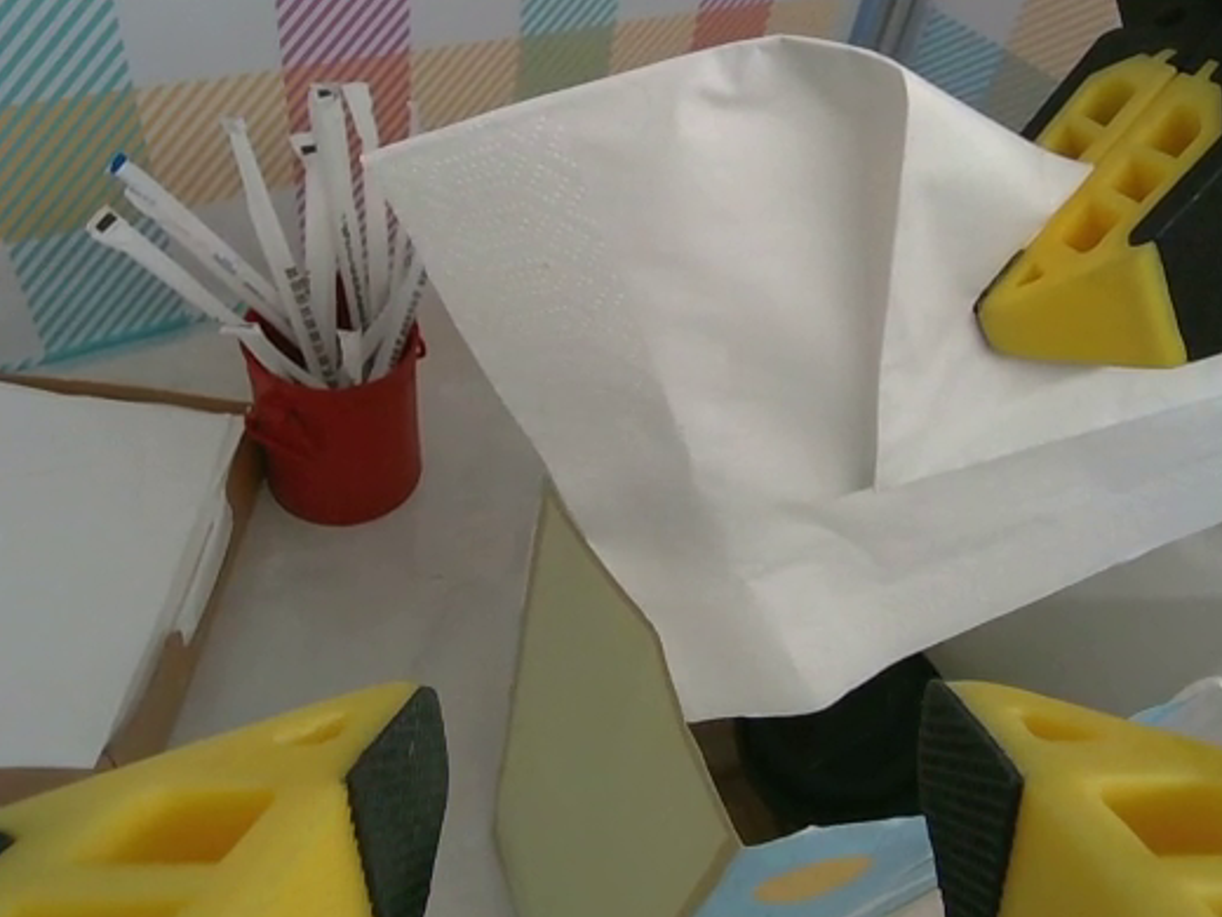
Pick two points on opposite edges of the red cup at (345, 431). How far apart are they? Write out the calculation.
True size ≈ 8.3 cm
Endpoints: (261, 444), (417, 421)
Size in pixels = √((417 - 261)² + (444 - 421)²) = 158 px
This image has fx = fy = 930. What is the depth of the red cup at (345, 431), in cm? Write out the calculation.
Distance = focal length · true size / size in pixels = 930 · 8.3 / 158 = 48.9 cm
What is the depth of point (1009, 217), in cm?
18.6
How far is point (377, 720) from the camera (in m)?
0.08
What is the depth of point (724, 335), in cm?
18.2
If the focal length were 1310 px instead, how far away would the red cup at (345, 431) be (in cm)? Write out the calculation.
Distance = focal length · true size / size in pixels = 1310 · 8.3 / 158 = 68.8 cm
